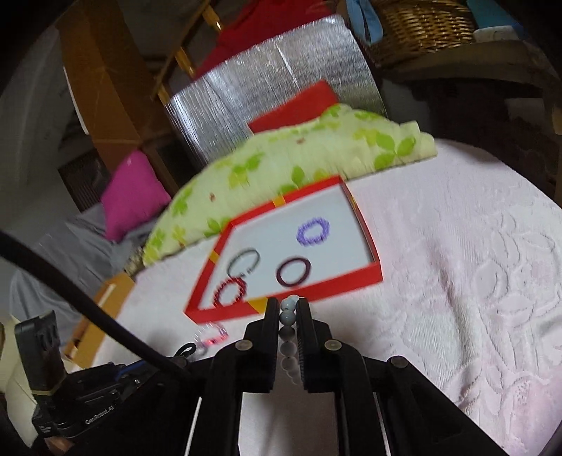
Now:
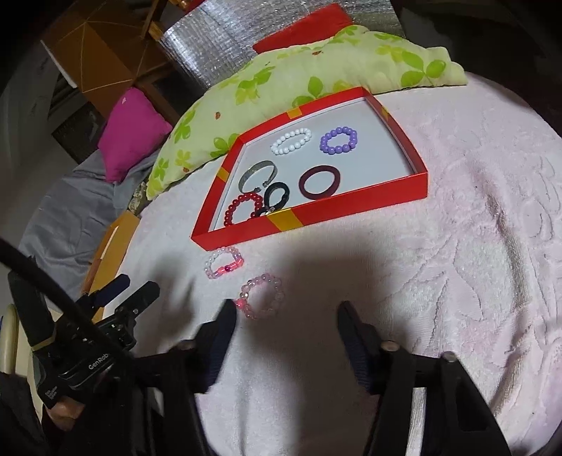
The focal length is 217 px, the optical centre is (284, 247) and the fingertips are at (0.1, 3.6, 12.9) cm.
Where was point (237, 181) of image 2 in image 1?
[225, 264]
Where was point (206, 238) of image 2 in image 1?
[196, 314]
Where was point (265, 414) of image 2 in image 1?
out of view
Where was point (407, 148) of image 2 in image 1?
[369, 239]
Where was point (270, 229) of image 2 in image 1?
[251, 311]
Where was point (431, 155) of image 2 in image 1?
[393, 239]
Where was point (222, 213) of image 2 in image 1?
[211, 292]
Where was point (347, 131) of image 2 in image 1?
[321, 221]
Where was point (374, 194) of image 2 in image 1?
[336, 283]
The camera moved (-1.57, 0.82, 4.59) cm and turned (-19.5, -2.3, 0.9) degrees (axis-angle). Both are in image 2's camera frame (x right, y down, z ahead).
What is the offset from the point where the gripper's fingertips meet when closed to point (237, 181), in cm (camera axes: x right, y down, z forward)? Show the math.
Match in image 1: (225, 264)
Lens distortion: small
Corrected for the turn = (225, 264) rotated by (19.5, 2.3, -0.9) degrees = (232, 190)
Disparity in y = 190 − 181 = 9 px, too small to triangulate
Depth by eye ≈ 32.6 cm
Right of the camera ≈ -7.5 cm
Down from the camera ≈ -10.4 cm
Offset = (right, down, depth) − fingertips = (-7.5, -10.4, 32.6) − (0.1, 3.6, 12.9) = (-7.6, -14.0, 19.7) cm
Would the fingertips close on that exact spot? no
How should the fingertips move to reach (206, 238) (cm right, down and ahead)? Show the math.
Match in image 1: (196, 314)
Lens distortion: small
Corrected for the turn = (196, 314) rotated by (19.5, 2.3, -0.9) degrees = (210, 239)
Disparity in x = 210 − 206 = 4 px, too small to triangulate
Depth by eye ≈ 24.4 cm
Right of the camera ≈ -9.3 cm
Down from the camera ≈ -1.0 cm
Offset = (right, down, depth) − fingertips = (-9.3, -1.0, 24.4) − (0.1, 3.6, 12.9) = (-9.4, -4.6, 11.5) cm
Would the fingertips close on that exact spot? no
